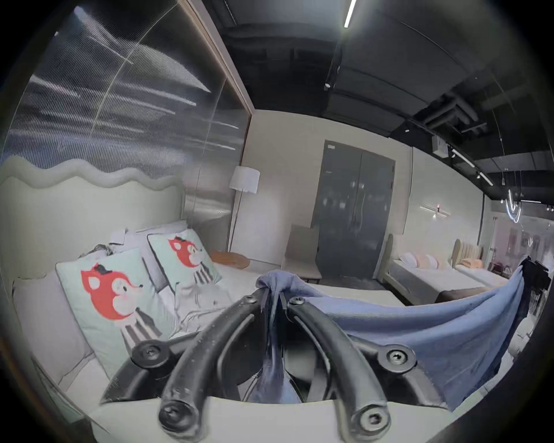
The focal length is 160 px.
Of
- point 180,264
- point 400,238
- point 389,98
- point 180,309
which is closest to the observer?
point 180,309

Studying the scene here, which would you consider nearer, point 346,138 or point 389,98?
point 389,98

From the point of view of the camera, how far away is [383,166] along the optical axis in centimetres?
249.7

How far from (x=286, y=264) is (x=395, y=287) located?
1905 mm

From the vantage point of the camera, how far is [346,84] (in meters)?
1.499

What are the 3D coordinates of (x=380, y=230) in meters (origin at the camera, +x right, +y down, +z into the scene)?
(1.877, 0.160, 2.624)

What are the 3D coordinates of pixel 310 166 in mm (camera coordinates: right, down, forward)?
(562, -919, 2621)

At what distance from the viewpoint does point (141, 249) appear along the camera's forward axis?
63.7cm

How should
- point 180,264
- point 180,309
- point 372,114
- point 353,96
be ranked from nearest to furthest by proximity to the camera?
1. point 180,309
2. point 180,264
3. point 353,96
4. point 372,114

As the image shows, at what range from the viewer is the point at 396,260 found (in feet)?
7.652

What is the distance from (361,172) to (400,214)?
113.5 cm

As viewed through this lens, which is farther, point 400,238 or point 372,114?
point 400,238

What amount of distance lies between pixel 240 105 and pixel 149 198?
81.26 inches

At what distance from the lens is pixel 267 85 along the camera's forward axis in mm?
2516

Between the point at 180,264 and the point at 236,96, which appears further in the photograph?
the point at 236,96

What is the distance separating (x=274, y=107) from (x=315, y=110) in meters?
0.752

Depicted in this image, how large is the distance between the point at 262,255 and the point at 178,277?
2.161 meters

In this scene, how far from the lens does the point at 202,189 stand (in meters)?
1.687

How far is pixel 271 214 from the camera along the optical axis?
8.994 feet

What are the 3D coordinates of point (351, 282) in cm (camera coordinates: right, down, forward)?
(128.2, 106.0, 251.6)

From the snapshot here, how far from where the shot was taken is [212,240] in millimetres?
2121

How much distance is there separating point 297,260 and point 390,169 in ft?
7.925

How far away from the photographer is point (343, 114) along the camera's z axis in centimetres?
224.8
